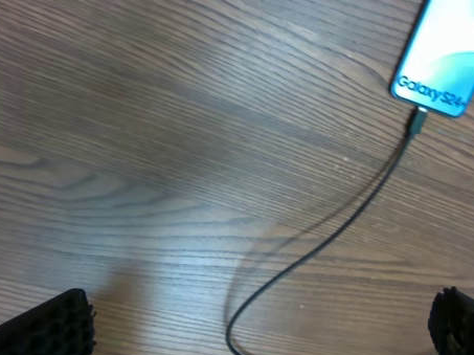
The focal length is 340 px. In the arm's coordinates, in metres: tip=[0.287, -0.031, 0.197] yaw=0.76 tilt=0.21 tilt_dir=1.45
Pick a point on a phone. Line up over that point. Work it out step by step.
Phone: pixel (459, 29)
Spot straight below the gripper: (215, 151)
Error right in the picture ~ 0.198 m
Error up in the picture ~ 0.100 m
Picture right, in the arm's axes = (cos(yaw), sin(yaw)) = (cos(0.76), sin(0.76)) = (0.725, 0.689)
Picture up, in the arm's axes = (-sin(yaw), cos(yaw)) = (-0.689, 0.725)
Move = error right * picture right + error up * picture up = 0.198 * (0.725, 0.689) + 0.100 * (-0.689, 0.725) = (0.075, 0.209) m
New position = tip + move = (0.287, -0.031) + (0.075, 0.209) = (0.362, 0.178) m
Distance to move = sqrt(0.075**2 + 0.209**2) = 0.222 m
Lined up before moving (within 0.02 m)? 0.222 >= 0.02, so no
